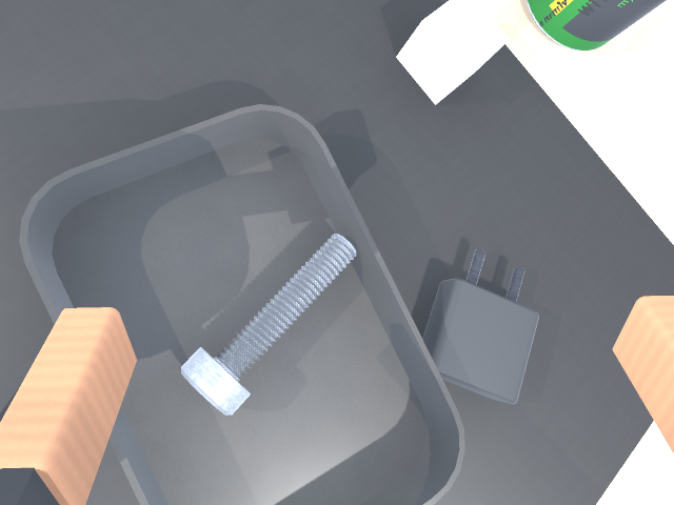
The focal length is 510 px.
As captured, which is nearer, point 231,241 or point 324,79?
point 231,241

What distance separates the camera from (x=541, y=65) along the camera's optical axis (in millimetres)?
241

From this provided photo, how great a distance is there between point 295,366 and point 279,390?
10 mm

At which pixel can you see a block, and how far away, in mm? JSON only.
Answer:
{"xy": [451, 46], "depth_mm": 197}

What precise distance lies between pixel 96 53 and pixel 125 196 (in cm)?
5.6

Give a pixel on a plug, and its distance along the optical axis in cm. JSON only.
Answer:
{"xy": [481, 335], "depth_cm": 19.2}

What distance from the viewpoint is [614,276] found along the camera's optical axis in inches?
9.18

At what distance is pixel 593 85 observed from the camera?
24.8cm

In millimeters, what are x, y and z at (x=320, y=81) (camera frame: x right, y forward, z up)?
(-7, 209, 70)

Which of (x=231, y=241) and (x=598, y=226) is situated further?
(x=598, y=226)

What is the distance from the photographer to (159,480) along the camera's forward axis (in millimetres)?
169

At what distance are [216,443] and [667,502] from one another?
0.197 metres

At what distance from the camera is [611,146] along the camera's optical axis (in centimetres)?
24.5

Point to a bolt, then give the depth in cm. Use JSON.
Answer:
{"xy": [265, 327], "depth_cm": 17.0}

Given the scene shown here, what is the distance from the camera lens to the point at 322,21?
0.702 ft

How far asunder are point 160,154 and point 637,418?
8.88 inches

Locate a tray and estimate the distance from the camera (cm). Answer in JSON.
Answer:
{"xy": [198, 283], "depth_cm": 18.2}

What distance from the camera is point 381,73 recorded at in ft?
0.714

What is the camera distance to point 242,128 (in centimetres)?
18.2

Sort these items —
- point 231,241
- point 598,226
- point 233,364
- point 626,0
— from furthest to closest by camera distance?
point 598,226 > point 626,0 > point 231,241 > point 233,364

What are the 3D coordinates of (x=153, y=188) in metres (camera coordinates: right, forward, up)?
(-0.066, 0.182, 0.023)
